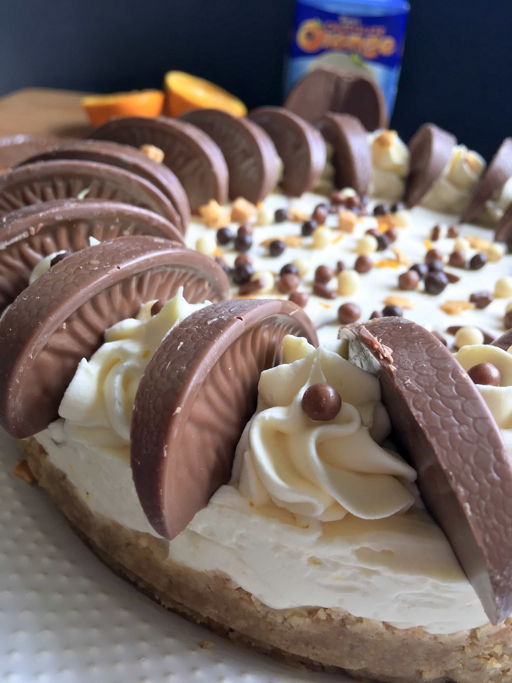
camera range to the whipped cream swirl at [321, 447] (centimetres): 19.2
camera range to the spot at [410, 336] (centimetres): 18.9
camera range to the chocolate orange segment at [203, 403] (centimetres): 19.0
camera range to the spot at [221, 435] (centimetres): 19.4
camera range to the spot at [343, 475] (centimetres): 18.9
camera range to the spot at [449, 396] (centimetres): 18.0
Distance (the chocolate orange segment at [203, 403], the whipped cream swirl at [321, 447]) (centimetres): 2.5
